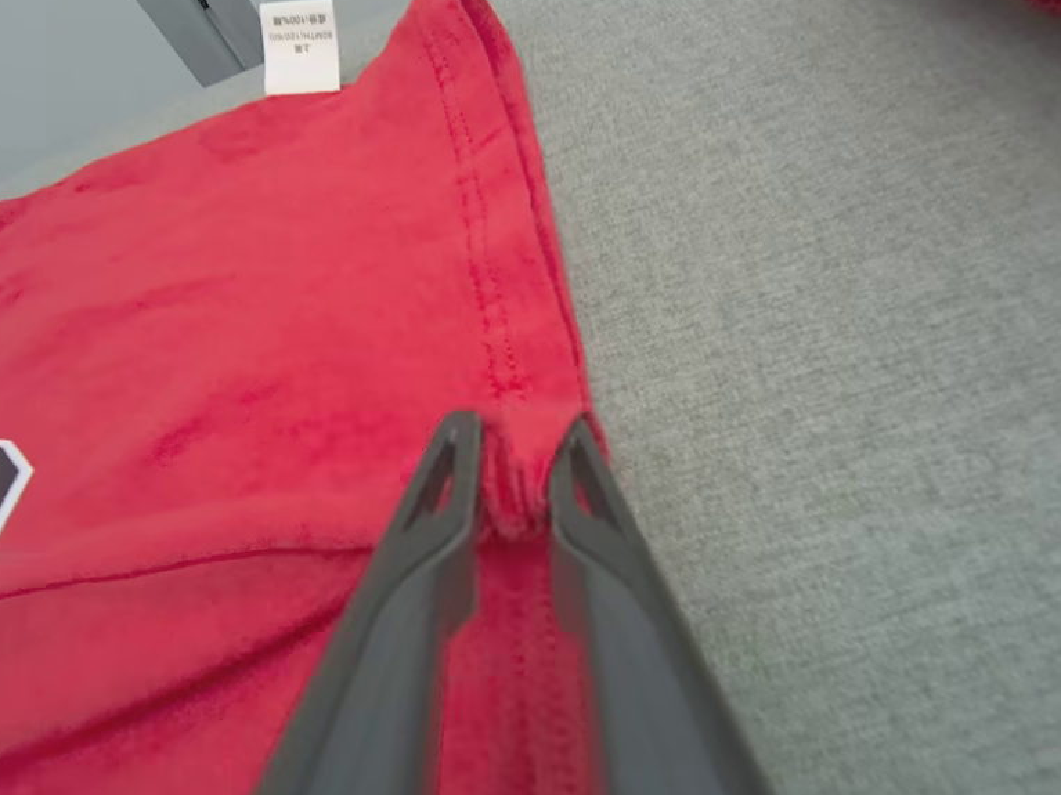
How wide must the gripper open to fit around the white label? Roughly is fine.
1in.
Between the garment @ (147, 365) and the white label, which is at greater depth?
The white label.
